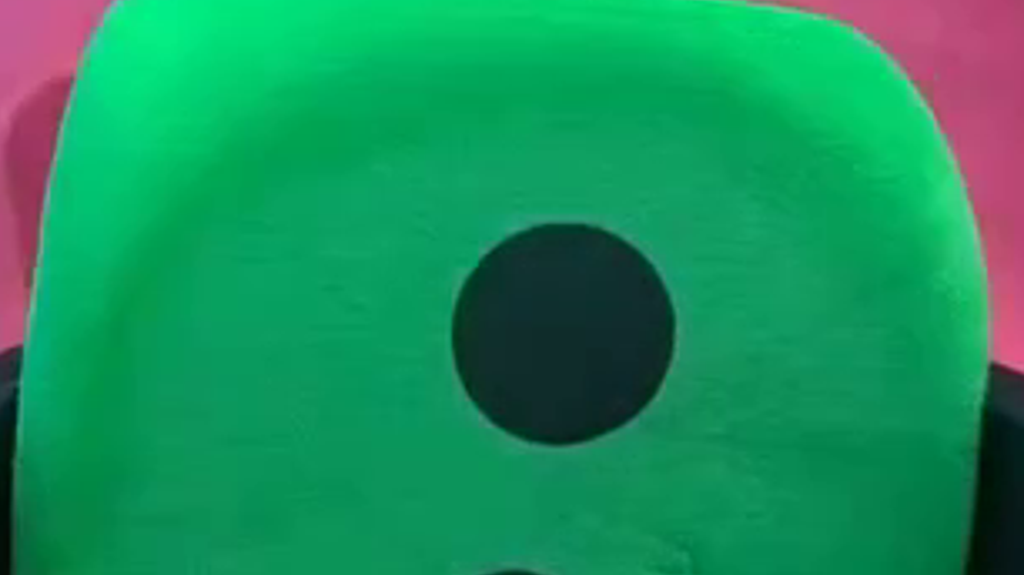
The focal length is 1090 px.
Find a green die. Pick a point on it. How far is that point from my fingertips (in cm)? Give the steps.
Where the fingertips would meet: at (480, 373), depth ≈ 11.0 cm
Green die: at (510, 356), depth ≈ 7.9 cm
Forward = object depth − fingertip depth = 7.9 − 11.0 = -3.1 cm
Right of the fingertips ≈ -0.1 cm
Down from the fingertips ≈ -0.6 cm
Total distance = √(forward² + right² + down²) = √((-3.1)² + (-0.1)² + (-0.6)²) = 3.2 cm
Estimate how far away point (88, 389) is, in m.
0.078
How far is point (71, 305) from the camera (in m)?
0.078
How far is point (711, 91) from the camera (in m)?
0.079
